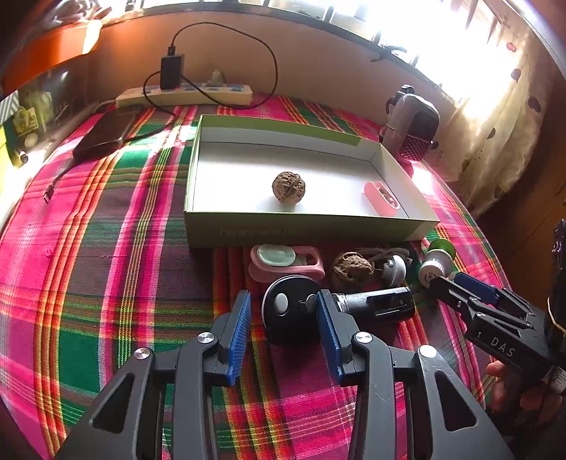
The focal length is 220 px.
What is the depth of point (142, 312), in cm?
10.5
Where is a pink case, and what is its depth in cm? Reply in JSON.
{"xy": [380, 197], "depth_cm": 21.3}
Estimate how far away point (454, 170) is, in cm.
56.0
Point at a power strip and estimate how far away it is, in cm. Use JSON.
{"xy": [232, 95], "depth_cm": 30.6}
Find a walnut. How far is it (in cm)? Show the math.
Location: (287, 185)
Opposite edges: (272, 187), (305, 187)
Span in the image = 305 − 272 = 33 px
True span ≈ 2.7 cm
Depth = focal length × true span ÷ span in the image = 220 × 2.7 ÷ 33 = 18.0 cm
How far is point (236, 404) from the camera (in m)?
0.09
